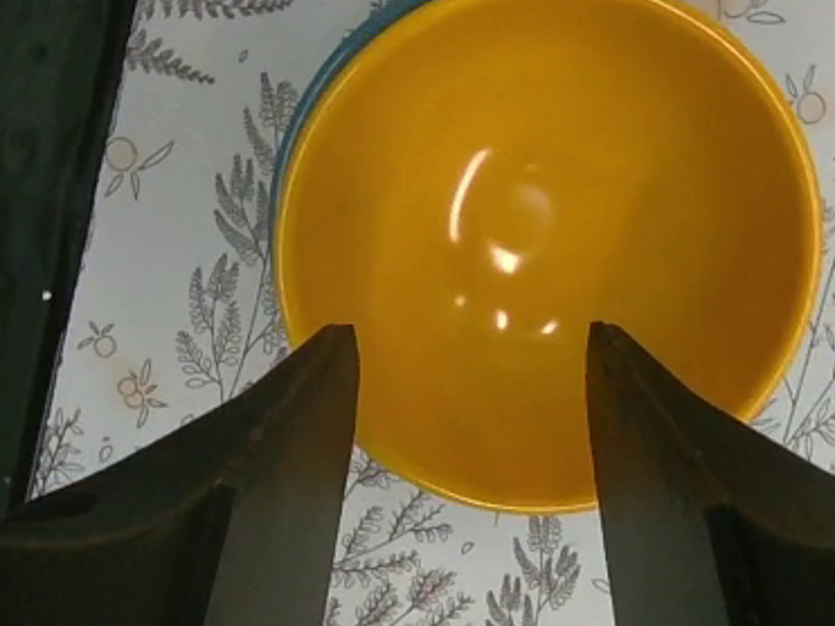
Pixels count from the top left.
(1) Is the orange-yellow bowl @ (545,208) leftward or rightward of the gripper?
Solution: right
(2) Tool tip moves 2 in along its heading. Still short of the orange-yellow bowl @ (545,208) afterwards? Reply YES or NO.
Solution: YES.
